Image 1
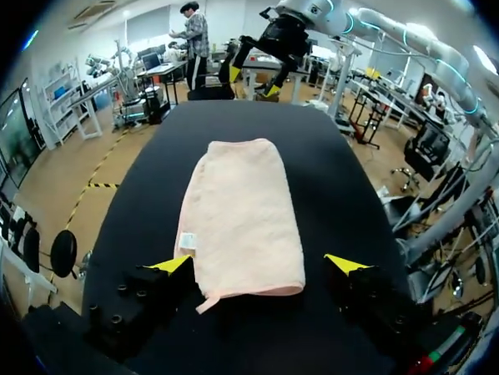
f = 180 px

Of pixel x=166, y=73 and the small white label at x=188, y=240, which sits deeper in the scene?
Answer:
Pixel x=166, y=73.
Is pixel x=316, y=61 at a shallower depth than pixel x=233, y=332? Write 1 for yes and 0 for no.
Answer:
0
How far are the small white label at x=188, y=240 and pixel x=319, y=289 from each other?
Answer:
23.0 cm.
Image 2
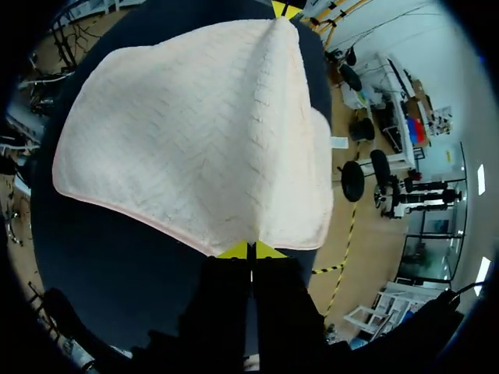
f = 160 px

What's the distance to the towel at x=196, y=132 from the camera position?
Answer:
18.6 cm.
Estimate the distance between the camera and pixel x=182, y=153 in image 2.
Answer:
18.6 cm.
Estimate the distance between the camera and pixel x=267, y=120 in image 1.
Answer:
59.1 cm.
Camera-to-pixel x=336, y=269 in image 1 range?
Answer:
8.5 cm.
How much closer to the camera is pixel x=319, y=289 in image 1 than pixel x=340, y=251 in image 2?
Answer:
121.7 cm.
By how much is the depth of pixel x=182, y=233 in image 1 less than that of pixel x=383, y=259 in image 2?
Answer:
172.9 cm.
